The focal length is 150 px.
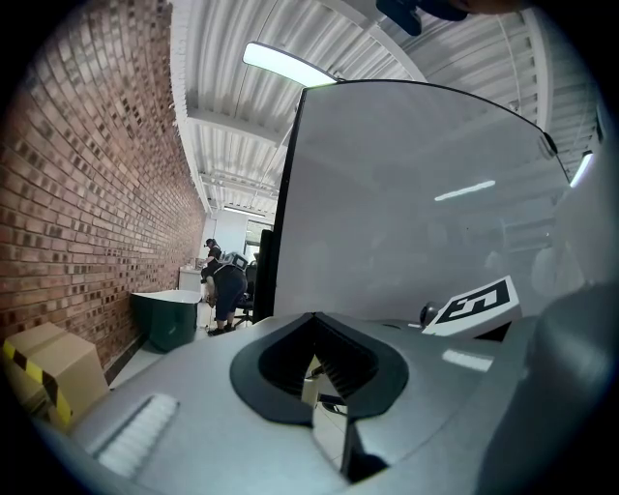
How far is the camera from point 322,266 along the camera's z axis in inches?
9.86

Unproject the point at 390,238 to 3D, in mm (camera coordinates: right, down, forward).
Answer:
(134, -12, 225)

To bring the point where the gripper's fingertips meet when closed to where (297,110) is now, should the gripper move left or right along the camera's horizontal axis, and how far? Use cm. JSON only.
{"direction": "left", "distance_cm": 4.7}

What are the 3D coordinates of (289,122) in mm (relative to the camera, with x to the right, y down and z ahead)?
(-277, -1712, 1655)

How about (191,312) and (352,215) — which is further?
(191,312)

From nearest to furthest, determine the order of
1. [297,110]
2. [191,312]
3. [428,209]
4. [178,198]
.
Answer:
[428,209], [297,110], [191,312], [178,198]

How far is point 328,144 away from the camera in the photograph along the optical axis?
0.299 metres

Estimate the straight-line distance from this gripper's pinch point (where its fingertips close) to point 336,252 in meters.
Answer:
0.149

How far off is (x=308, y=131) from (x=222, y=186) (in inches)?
128.89

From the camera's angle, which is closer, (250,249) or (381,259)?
(381,259)

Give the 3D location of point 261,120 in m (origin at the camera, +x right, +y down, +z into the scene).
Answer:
(-0.667, -1.747, 1.604)

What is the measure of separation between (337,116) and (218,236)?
3.803 meters

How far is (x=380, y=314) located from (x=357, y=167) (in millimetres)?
275

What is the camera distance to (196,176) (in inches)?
85.35

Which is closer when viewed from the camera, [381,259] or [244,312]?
[381,259]

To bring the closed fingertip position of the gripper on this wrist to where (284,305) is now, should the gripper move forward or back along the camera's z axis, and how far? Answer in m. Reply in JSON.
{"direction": "forward", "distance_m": 0.146}

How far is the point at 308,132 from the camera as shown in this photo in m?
0.327

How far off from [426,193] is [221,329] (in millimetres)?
2588

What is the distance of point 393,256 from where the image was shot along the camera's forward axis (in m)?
0.218

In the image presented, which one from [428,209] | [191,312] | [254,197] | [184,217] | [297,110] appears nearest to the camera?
[428,209]

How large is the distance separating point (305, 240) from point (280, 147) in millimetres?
2267

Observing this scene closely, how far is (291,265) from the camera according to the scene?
26.8 centimetres

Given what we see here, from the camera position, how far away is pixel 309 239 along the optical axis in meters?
0.267

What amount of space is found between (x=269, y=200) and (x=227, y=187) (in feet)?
3.354

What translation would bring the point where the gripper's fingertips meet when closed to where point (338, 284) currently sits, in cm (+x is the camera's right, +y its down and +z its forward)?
(3.9, 1.2, 12.7)

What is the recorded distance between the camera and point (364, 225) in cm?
24.2

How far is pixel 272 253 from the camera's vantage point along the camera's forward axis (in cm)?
28.0
